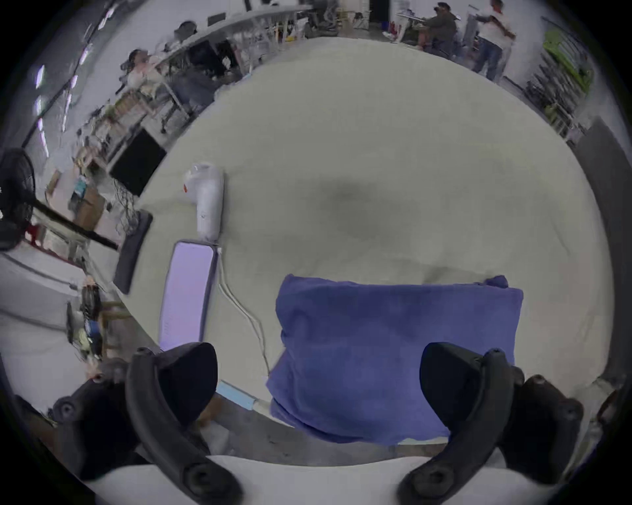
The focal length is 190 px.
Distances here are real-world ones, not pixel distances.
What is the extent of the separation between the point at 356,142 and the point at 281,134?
13.7 cm

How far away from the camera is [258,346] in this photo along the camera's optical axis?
205 millimetres

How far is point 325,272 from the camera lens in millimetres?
219

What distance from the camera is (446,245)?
0.657 ft

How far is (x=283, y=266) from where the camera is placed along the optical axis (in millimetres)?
227

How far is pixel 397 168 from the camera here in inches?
9.55

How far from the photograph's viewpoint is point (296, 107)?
324 millimetres

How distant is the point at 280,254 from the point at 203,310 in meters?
0.135

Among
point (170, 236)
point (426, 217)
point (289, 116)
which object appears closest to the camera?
point (426, 217)

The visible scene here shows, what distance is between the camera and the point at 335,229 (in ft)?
0.743

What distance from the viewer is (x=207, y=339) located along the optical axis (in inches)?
8.39

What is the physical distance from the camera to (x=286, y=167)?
0.267m

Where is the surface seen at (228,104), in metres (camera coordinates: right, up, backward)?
(-0.254, 0.432, -0.390)

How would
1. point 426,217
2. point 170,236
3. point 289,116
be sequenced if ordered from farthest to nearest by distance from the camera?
point 289,116 > point 170,236 > point 426,217

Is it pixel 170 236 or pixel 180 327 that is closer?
pixel 180 327

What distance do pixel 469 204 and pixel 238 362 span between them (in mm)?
390

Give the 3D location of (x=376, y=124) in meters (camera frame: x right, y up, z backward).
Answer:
(0.110, 0.234, -0.277)

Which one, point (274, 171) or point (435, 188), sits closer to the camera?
point (435, 188)

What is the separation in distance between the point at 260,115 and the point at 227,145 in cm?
10.7

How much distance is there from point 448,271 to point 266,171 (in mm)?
293

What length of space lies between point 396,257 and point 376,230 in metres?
0.041

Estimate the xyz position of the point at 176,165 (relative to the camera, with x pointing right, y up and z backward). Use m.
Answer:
(-0.330, 0.208, -0.332)

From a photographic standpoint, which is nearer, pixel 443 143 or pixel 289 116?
pixel 443 143
